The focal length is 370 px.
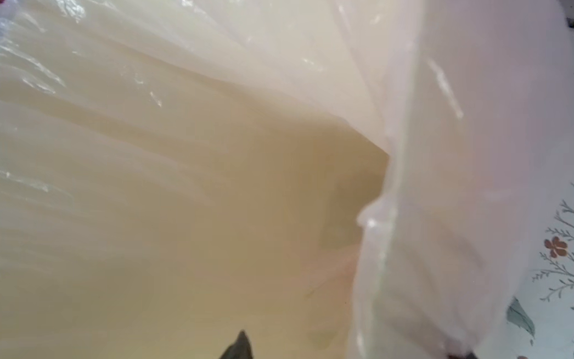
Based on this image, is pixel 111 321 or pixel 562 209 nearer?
pixel 111 321

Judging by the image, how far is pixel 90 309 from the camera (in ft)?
0.708

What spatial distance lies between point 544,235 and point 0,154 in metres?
0.331

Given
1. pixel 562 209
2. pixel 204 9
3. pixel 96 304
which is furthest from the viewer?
pixel 562 209

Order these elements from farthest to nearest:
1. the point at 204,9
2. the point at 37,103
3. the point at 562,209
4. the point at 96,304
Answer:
the point at 562,209
the point at 96,304
the point at 37,103
the point at 204,9

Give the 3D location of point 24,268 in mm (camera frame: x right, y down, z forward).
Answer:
(-121, 39, 202)

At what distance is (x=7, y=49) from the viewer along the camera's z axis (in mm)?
180

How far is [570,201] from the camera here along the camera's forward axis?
24.4 cm

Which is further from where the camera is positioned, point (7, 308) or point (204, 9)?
point (7, 308)

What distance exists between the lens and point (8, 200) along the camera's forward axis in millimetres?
198

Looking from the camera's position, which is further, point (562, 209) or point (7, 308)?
point (562, 209)

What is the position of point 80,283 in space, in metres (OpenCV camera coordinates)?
(-0.102, 0.049, 0.213)

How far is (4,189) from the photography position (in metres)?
0.196

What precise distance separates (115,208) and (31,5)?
9.5 cm

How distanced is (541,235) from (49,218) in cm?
30.9

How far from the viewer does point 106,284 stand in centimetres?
21.9

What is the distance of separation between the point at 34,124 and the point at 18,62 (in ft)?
0.087

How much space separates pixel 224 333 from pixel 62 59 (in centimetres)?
17.1

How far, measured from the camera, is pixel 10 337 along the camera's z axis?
197 millimetres

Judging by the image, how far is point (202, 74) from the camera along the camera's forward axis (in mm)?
190

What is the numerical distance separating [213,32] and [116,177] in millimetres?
93

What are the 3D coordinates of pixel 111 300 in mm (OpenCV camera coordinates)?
(-91, 60, 220)

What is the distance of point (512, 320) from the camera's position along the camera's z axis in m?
0.253
